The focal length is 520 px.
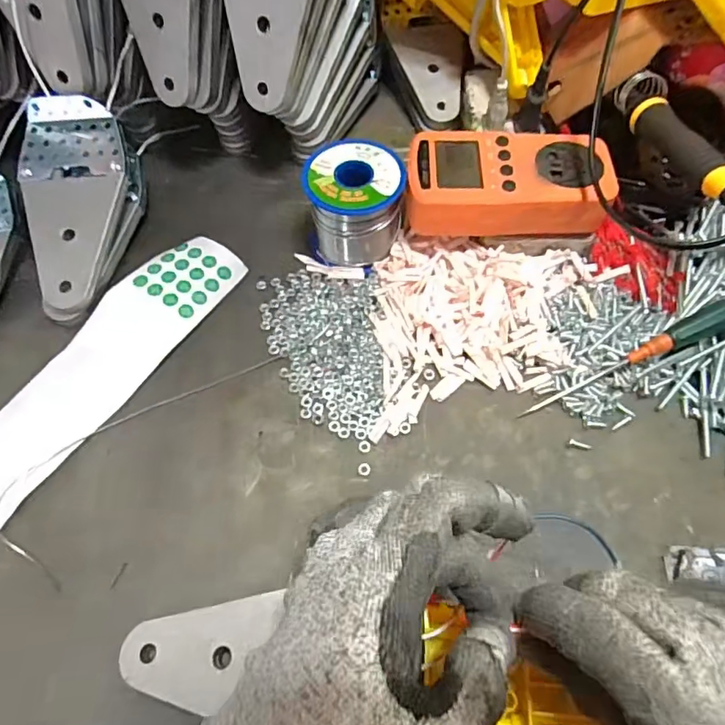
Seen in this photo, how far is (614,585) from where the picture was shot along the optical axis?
0.586ft

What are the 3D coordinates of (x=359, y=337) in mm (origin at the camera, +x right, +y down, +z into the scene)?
(-2, -16, 337)

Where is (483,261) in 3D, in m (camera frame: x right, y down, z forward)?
(0.082, -0.068, 0.352)

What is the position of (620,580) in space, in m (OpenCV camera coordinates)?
(0.089, 0.075, 0.180)

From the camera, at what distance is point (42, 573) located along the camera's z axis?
0.27 m

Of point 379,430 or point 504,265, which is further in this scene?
point 504,265

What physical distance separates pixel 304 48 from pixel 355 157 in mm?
84

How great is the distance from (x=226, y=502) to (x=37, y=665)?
11.5 cm

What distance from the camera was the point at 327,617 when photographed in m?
0.17

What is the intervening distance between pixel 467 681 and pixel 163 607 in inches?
6.69

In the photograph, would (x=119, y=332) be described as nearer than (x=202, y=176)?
Yes

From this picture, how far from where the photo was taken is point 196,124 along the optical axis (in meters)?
0.44

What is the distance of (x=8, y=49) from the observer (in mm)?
364

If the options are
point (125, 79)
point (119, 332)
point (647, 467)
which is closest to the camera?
point (647, 467)

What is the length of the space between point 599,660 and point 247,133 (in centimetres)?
40.6

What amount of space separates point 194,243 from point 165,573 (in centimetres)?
22.0

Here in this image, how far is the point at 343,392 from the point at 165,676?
17.0cm

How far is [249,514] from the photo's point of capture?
29.1cm

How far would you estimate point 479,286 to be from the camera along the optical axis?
33.6 centimetres

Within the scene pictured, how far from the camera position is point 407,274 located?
351mm

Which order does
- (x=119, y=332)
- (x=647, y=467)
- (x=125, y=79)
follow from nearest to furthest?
(x=647, y=467), (x=119, y=332), (x=125, y=79)

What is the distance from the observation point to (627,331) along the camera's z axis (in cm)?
33.5
